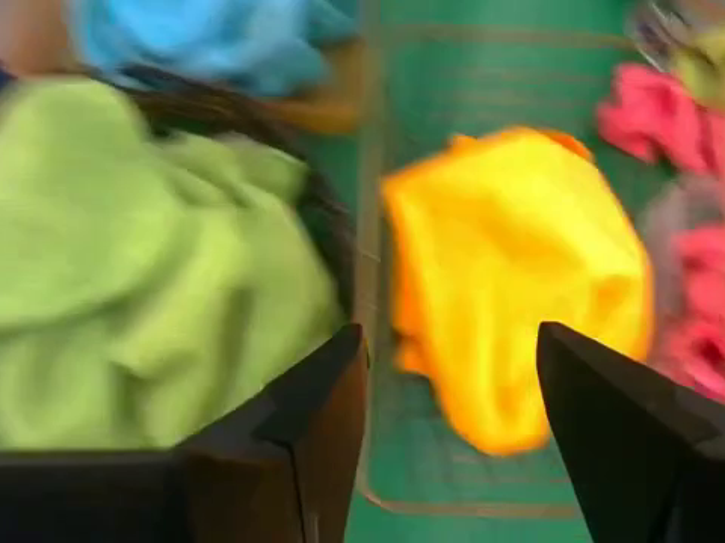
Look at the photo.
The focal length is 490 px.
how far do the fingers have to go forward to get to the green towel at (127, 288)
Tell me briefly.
About 12.2 cm along the axis.
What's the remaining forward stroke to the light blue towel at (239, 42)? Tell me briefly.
Something like 25.5 cm.
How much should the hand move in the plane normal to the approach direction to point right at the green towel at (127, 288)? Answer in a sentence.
Move the gripper 14.4 cm to the left and 3.6 cm down.
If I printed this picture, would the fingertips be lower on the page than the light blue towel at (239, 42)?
Yes.
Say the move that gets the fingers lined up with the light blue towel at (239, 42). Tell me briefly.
Slide 11.8 cm to the left and 8.3 cm up.
